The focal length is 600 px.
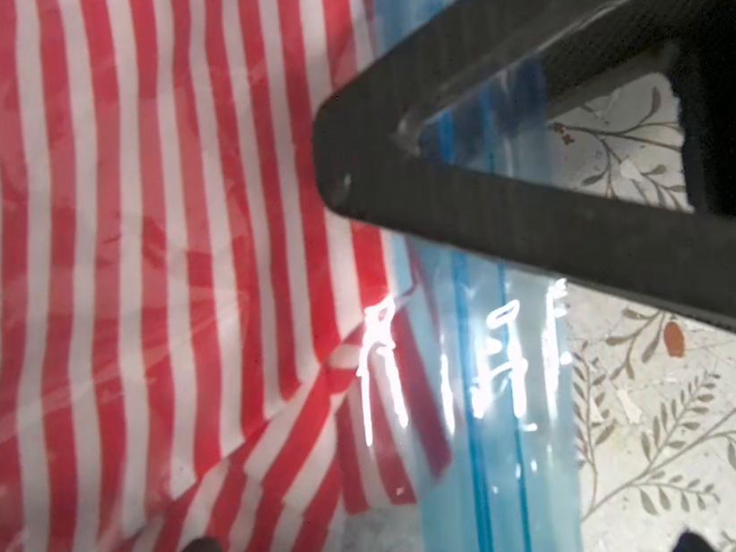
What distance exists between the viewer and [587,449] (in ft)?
0.580

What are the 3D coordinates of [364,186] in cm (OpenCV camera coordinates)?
(0.0, -1.1, 7.9)

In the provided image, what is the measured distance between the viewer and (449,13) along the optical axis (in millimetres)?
70

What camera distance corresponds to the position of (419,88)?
2.90 inches

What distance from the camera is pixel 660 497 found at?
0.174 meters

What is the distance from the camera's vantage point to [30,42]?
0.140m

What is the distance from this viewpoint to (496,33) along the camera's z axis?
68 mm

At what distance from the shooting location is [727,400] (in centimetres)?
18.0

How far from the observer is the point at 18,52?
140mm

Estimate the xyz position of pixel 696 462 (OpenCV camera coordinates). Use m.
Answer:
(0.101, 0.053, 0.176)

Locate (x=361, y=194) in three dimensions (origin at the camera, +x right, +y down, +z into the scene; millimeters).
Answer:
(0, -10, 80)

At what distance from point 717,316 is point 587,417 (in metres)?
0.133

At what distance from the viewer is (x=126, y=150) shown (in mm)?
140
